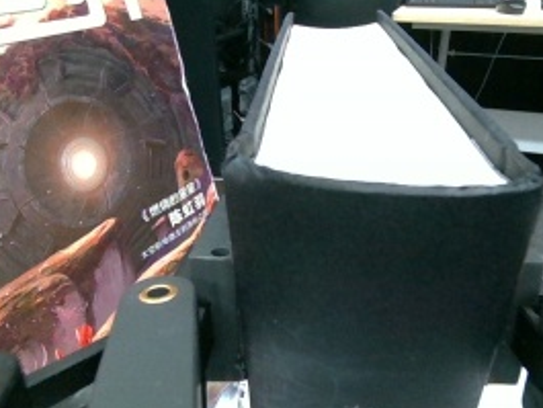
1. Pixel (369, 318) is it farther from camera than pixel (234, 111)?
Nope
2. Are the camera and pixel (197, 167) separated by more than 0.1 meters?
Yep
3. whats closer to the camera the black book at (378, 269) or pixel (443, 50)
The black book at (378, 269)
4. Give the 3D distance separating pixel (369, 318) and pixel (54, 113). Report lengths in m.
0.15 meters
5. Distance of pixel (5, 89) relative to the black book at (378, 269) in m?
0.15 meters
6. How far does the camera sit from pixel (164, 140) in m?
0.22 meters
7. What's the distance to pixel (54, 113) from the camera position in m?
0.17 meters
